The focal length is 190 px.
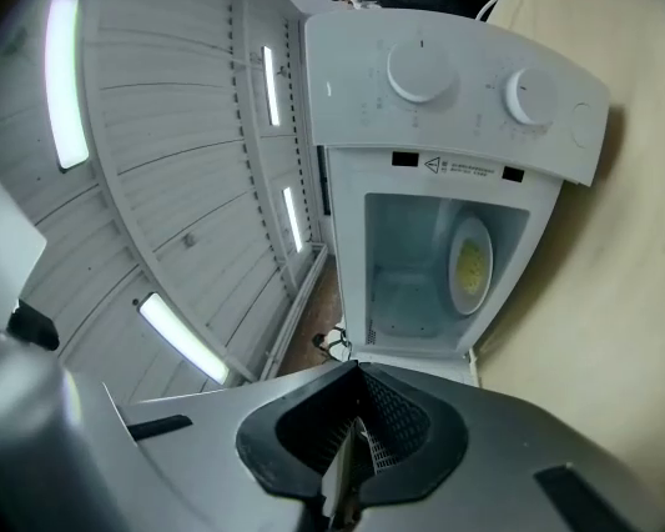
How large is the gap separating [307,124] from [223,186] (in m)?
2.66

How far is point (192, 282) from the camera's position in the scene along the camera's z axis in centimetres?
204.0

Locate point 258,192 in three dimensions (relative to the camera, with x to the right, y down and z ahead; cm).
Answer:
(-126.5, -122.5, 304.5)

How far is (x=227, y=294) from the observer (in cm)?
260.0

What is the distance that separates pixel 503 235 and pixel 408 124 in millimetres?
187

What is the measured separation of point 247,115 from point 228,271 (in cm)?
235.1

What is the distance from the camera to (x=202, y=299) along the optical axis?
218.0 cm

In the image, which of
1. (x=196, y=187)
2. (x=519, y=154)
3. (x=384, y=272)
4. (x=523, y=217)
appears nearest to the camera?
(x=519, y=154)

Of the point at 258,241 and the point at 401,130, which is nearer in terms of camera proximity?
the point at 401,130

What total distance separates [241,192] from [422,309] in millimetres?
3072

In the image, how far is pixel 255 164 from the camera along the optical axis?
278.1cm

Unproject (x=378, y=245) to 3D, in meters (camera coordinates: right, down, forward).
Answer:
(0.124, -0.056, 0.499)

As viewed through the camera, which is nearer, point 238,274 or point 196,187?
point 196,187

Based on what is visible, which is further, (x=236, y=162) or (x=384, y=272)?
(x=236, y=162)

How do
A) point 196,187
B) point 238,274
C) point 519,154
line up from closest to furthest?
point 519,154 < point 196,187 < point 238,274

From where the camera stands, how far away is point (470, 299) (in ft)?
0.78

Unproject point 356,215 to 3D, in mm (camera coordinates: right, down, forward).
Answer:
(23, -51, 186)

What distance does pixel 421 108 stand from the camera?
0.10 m

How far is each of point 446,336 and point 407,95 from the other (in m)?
0.40

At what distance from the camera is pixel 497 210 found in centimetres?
18.7

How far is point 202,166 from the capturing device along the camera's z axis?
1.99 m

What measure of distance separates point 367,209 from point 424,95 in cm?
11.6

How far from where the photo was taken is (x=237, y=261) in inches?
109.93
